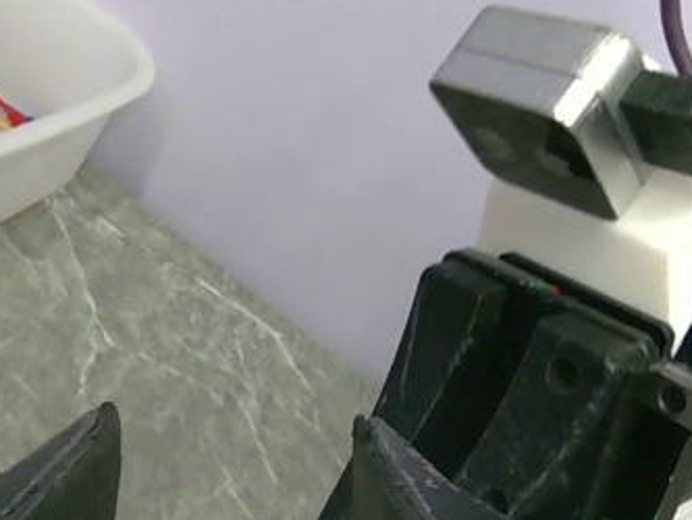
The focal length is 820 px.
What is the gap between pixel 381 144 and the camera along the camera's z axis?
76.0 cm

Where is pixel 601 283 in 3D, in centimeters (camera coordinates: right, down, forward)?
(6.0, 0.6, 19.7)

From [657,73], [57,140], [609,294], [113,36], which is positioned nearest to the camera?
[657,73]

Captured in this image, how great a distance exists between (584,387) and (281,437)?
0.553 meters

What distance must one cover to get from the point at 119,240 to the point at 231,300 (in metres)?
0.123

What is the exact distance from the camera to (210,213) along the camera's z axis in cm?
84.1

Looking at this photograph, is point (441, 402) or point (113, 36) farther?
point (113, 36)

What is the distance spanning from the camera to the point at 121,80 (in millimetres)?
728

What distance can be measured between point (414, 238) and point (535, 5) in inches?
8.94

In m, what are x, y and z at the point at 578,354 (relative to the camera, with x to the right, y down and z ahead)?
(0.049, 0.020, 0.175)

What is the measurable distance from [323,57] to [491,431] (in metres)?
0.601

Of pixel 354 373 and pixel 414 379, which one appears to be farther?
pixel 354 373

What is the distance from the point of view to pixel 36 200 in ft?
2.363

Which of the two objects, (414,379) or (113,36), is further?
(113,36)

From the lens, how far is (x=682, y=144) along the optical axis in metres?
0.171

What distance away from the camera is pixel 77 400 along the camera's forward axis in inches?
23.82

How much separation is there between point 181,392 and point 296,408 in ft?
0.382

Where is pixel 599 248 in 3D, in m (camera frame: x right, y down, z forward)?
(0.058, -0.002, 0.196)

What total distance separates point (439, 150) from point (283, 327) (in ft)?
0.745

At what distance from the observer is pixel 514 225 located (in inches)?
8.40

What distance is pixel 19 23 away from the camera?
773mm

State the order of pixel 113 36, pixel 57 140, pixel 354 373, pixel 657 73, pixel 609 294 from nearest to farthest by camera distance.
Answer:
pixel 657 73 → pixel 609 294 → pixel 57 140 → pixel 113 36 → pixel 354 373

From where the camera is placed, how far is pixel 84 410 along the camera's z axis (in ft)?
1.976
